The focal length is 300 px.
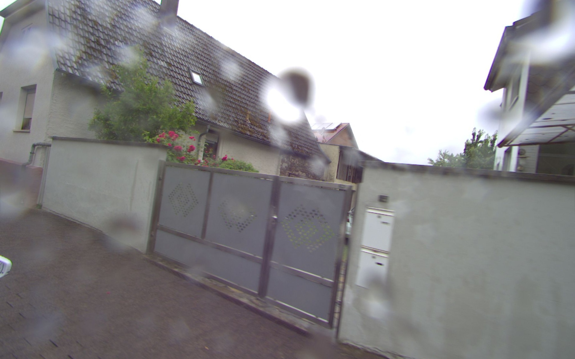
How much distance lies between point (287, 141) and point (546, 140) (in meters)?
11.0

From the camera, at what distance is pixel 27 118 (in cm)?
923

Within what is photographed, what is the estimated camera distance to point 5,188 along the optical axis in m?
8.94

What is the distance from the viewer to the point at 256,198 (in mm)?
3974

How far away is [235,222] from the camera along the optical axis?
406 cm

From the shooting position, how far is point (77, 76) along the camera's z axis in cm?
766

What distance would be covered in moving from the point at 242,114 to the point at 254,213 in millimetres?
10452

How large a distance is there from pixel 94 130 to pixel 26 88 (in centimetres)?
383

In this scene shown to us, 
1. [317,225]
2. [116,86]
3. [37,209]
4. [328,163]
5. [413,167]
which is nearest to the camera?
[413,167]

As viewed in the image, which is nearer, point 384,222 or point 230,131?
point 384,222

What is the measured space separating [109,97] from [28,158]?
2.85 m

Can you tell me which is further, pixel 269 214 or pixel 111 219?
pixel 111 219

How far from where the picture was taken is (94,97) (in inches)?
336

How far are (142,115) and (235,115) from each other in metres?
6.01

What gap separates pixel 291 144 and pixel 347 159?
4.67m

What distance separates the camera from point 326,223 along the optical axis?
3.38 m

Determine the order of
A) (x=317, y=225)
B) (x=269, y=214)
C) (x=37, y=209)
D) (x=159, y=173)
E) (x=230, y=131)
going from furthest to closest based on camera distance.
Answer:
(x=230, y=131) > (x=37, y=209) > (x=159, y=173) > (x=269, y=214) > (x=317, y=225)

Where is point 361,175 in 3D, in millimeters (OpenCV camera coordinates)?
(4984, -794, 20384)

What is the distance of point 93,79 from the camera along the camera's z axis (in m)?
8.05

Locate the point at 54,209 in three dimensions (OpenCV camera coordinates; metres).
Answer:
(-5.68, 0.51, 7.17)

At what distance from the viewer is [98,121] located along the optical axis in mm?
7530

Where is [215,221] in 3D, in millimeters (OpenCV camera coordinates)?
(-1066, 481, 4310)
